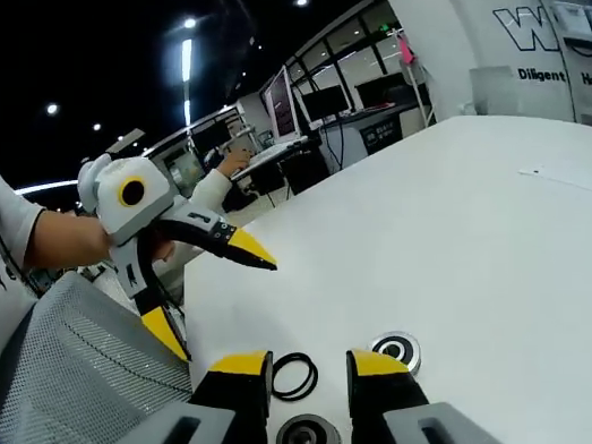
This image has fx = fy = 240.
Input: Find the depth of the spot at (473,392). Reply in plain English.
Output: Measured from the camera, the spot at (473,392) is 0.095 meters away.
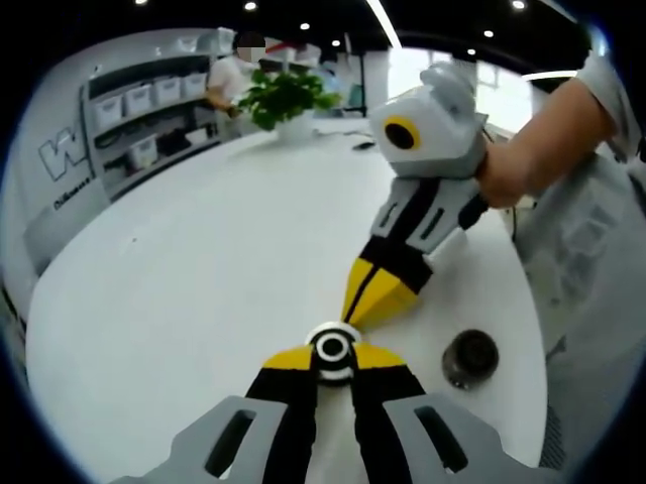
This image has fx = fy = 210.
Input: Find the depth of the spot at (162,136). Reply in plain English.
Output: Measured from the camera, the spot at (162,136) is 1.486 meters away.
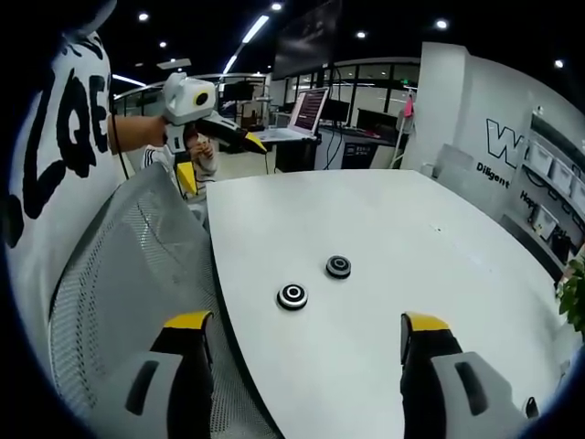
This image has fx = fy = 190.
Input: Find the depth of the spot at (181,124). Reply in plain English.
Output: Measured from the camera, the spot at (181,124) is 0.226 meters away.
